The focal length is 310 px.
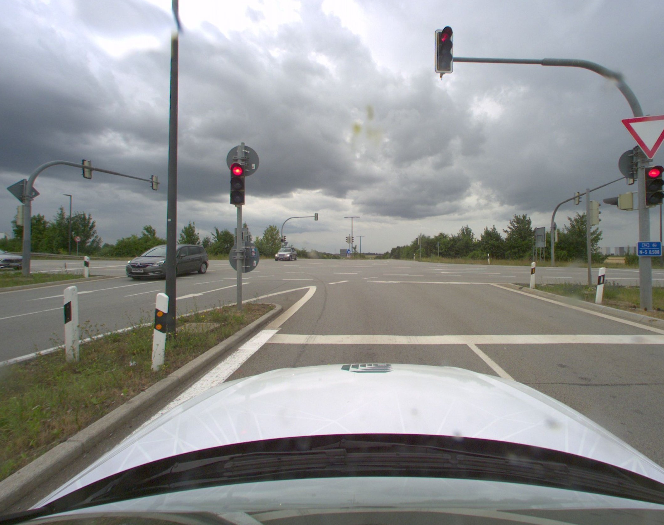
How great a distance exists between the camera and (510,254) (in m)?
38.9

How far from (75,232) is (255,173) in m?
45.0

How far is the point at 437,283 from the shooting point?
12.8m

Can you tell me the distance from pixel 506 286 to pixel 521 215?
35081 mm

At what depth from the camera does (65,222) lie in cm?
4226

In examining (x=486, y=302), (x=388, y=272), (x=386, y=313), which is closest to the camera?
(x=386, y=313)

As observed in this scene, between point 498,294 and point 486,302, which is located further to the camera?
point 498,294

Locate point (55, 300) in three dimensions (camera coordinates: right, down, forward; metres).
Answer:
(-8.11, 1.08, 10.03)

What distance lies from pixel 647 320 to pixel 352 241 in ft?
127

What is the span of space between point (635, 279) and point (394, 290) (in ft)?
47.3

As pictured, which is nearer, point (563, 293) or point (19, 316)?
point (19, 316)

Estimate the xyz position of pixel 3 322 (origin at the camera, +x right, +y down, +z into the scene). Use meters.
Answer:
(-6.86, 1.23, 7.27)

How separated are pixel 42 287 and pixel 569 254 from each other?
1729 inches

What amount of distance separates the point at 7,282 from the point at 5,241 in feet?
134

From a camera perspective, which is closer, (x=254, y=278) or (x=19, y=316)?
(x=19, y=316)

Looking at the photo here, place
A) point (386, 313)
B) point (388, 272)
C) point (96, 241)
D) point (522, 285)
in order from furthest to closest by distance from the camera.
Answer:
point (96, 241)
point (388, 272)
point (522, 285)
point (386, 313)

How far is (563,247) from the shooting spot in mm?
33911

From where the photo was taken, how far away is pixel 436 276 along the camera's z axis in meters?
15.8

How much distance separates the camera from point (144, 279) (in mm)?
15270

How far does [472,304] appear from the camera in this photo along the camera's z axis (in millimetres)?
7965

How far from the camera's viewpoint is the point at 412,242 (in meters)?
56.4

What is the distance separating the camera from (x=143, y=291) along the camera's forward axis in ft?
37.7

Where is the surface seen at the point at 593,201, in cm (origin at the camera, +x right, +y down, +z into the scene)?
(1021, -233, 1082)
